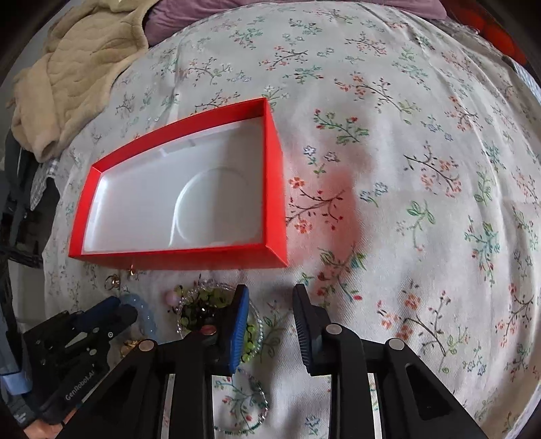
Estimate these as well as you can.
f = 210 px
The scene depth at point <336, 68> is 158 mm.
The actual distance between point <260, 163> and point <167, 297> is close to 122 mm.
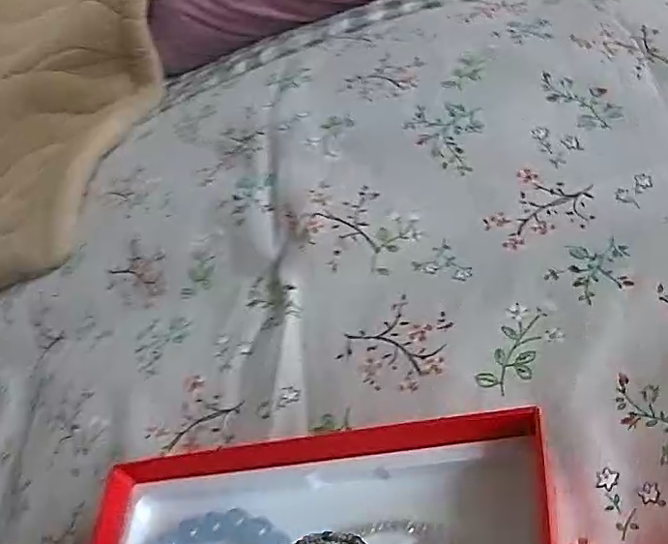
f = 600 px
The scene depth at the red box at pixel <324, 444> is 204 mm.
The actual distance between point <290, 67> and the red box at pixel <324, 444> is close to 340 mm.
